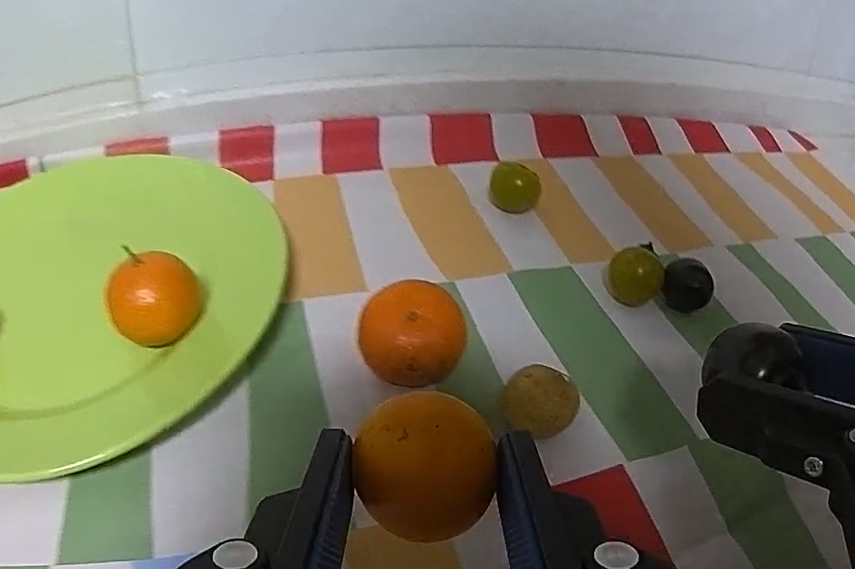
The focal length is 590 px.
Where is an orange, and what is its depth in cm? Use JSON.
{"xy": [422, 456], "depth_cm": 10.7}
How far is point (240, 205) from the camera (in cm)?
28.3
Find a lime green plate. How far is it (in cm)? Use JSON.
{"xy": [56, 396], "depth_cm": 20.1}
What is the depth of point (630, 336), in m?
0.257
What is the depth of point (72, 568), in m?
0.154
